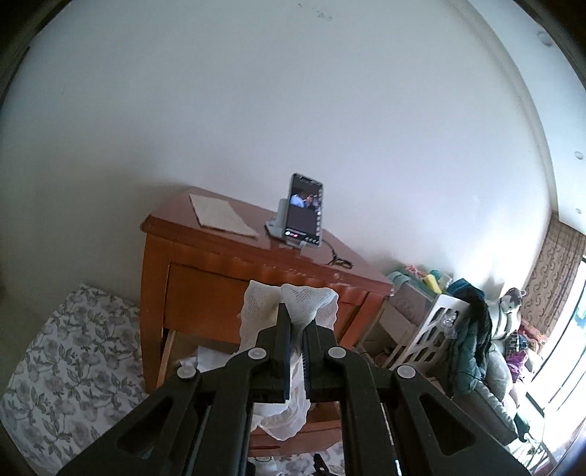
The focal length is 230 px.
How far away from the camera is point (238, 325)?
412mm

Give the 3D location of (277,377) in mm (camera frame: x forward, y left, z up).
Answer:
(71, 5, -45)

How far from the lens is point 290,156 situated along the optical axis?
2.199ft

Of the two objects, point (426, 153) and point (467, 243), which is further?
point (467, 243)

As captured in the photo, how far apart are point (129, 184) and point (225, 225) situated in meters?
0.499

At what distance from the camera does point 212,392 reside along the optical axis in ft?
0.200

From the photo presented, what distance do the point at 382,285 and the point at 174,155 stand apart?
2.217 ft

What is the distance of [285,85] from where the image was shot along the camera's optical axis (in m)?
0.572

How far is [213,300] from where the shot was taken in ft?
1.243

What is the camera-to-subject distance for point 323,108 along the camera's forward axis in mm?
628

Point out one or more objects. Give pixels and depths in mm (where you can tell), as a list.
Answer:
- white mesh-knit cloth (293, 306)
- orange-brown wooden nightstand (234, 263): 354 mm

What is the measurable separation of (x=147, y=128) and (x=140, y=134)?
0.031m

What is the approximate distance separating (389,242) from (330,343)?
0.888 metres

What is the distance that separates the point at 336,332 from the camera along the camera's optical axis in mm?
482

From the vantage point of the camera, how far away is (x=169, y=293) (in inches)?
13.85

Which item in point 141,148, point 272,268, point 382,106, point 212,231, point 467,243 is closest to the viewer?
point 212,231

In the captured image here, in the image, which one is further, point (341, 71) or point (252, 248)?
point (341, 71)

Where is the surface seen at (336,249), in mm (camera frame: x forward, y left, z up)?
(535, -107, 5)
